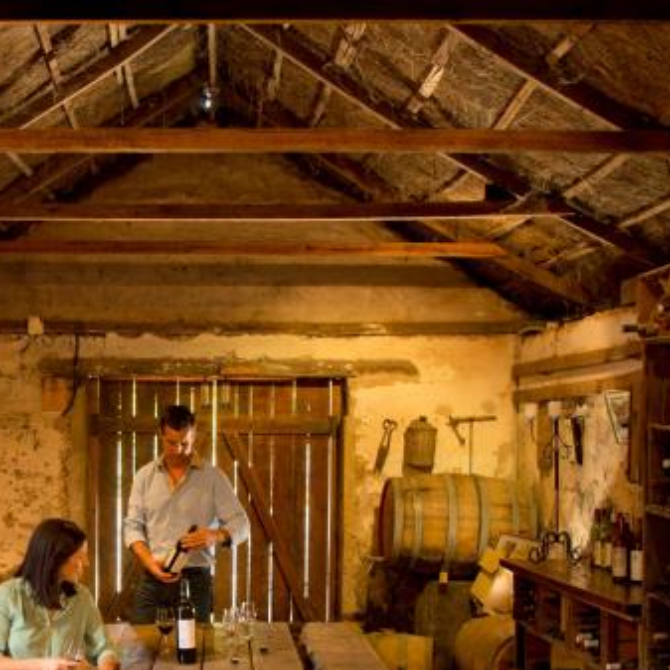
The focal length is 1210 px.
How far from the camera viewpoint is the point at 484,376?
34.4 feet

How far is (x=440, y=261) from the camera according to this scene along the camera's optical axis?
34.6 feet

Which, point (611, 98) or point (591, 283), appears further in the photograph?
point (591, 283)

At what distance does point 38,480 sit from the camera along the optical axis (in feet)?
32.8

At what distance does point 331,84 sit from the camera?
7980 millimetres

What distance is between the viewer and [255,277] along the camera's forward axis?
34.2 ft

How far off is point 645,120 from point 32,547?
3746mm

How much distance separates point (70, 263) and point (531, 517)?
14.5 feet

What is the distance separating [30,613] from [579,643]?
3.25 m

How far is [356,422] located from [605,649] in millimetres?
4160

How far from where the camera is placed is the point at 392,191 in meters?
9.84

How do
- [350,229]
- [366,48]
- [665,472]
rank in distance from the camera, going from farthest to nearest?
[350,229] > [366,48] > [665,472]

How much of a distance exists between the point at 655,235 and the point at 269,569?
439 cm

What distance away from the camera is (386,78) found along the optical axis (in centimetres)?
766

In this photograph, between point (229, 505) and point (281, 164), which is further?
point (281, 164)

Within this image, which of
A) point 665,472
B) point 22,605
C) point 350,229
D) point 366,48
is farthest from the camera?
point 350,229

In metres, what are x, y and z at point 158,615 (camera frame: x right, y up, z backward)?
(-0.97, -1.54, -6.48)

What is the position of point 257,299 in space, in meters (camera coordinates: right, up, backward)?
(-0.67, 0.30, -10.41)

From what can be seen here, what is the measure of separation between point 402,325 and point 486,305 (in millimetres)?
735

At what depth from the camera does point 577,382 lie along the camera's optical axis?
920cm

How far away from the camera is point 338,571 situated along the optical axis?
10.3m

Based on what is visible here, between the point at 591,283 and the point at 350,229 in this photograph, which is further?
the point at 350,229

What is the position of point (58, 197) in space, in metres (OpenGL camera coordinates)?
(-2.30, 1.13, -10.05)
